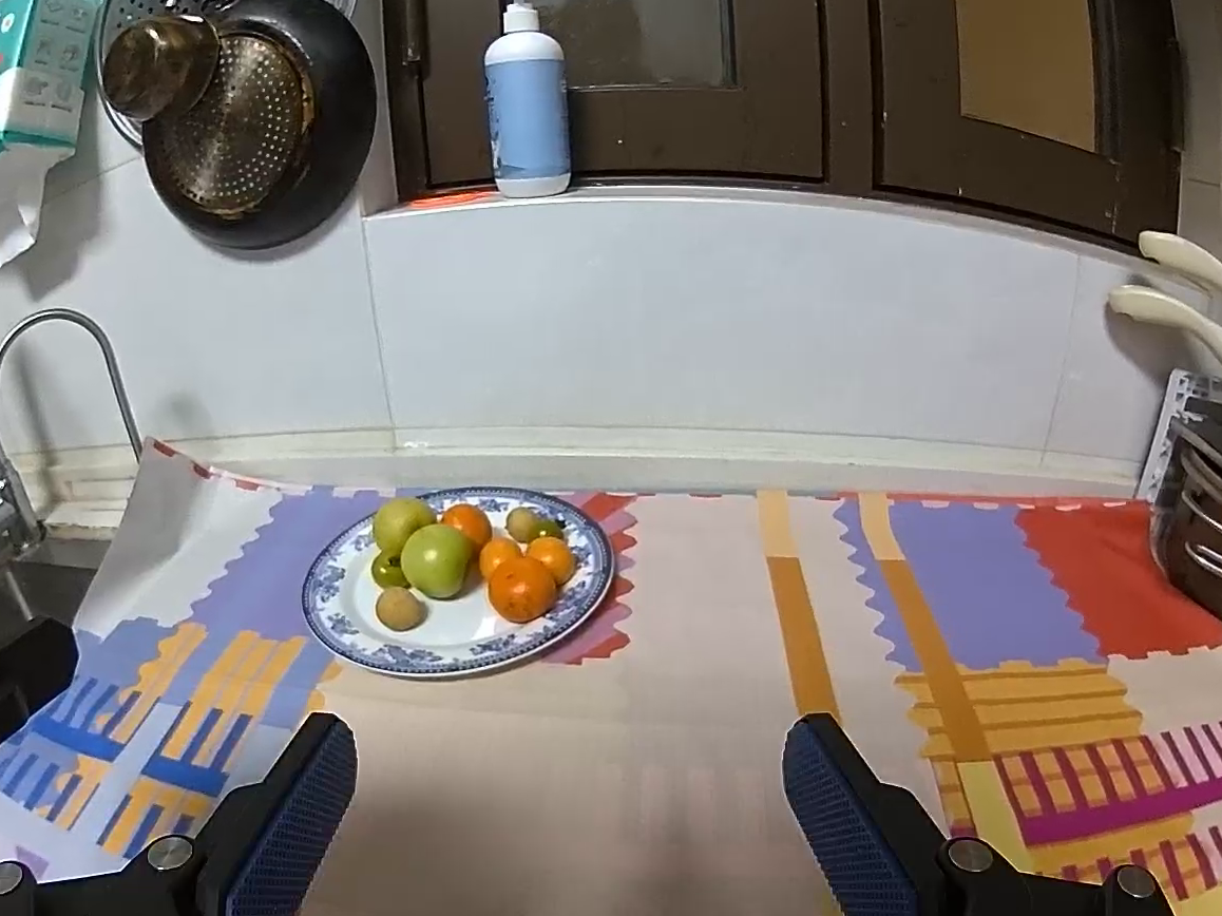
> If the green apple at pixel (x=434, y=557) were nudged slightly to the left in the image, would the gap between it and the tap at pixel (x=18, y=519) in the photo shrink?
Yes.
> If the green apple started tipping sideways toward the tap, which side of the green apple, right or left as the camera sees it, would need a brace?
Left.
